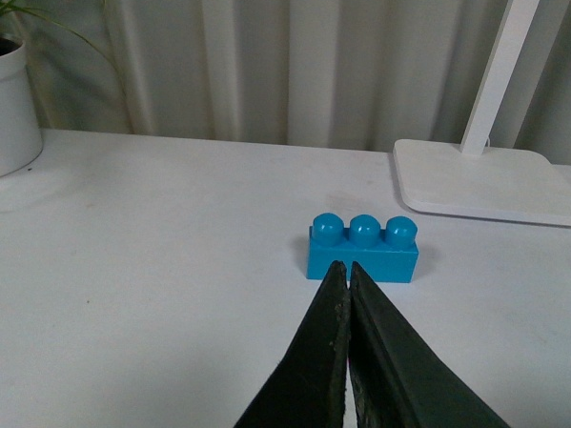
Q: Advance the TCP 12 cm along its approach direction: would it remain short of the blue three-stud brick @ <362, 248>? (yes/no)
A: Yes
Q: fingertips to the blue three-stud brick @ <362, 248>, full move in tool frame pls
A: Move the gripper 4.2 cm right, 13.6 cm down and 19.5 cm forward.
